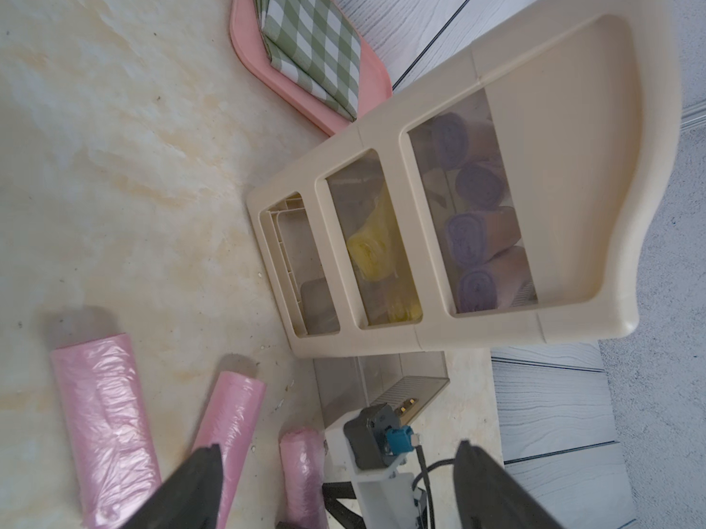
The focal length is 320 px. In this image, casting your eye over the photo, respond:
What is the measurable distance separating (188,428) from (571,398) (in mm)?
796

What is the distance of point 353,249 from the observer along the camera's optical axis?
0.835 feet

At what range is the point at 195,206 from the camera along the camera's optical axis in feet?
0.854

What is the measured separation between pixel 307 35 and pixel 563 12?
33.6 centimetres

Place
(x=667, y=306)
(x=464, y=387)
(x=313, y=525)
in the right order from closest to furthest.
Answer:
1. (x=313, y=525)
2. (x=464, y=387)
3. (x=667, y=306)

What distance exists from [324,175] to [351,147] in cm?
3.1

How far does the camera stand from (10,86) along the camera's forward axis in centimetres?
18.0

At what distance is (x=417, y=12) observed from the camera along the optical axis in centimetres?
50.4

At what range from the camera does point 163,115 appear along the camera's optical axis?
0.253 m

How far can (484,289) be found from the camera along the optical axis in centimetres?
21.4

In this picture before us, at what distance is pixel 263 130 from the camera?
0.338 meters

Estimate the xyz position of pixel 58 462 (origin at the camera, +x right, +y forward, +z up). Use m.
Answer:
(-0.165, 0.164, -0.104)

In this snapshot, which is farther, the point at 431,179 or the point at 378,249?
the point at 378,249

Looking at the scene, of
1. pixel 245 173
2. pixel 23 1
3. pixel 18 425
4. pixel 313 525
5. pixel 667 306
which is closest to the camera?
pixel 18 425

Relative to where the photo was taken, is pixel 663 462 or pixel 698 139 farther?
pixel 698 139

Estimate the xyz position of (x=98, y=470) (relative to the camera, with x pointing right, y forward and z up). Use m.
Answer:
(-0.137, 0.158, -0.103)

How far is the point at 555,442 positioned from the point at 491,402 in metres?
0.165

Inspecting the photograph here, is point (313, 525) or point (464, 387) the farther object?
point (464, 387)

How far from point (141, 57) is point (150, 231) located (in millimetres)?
135

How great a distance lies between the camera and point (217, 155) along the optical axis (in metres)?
0.287

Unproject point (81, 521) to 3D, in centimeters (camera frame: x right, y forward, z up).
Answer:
(-15.4, 16.5, -13.6)

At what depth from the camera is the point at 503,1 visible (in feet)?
1.646

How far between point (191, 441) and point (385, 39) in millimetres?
580
